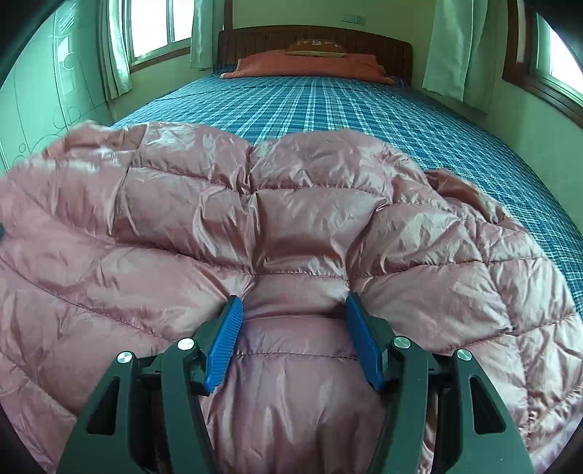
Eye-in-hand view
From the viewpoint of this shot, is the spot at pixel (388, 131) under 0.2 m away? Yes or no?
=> No
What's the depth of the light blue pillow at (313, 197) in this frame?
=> This image doesn't seem to have a light blue pillow in it.
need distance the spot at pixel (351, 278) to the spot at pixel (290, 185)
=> 0.071 m
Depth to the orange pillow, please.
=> 1.020 m
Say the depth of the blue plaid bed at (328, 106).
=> 0.446 m
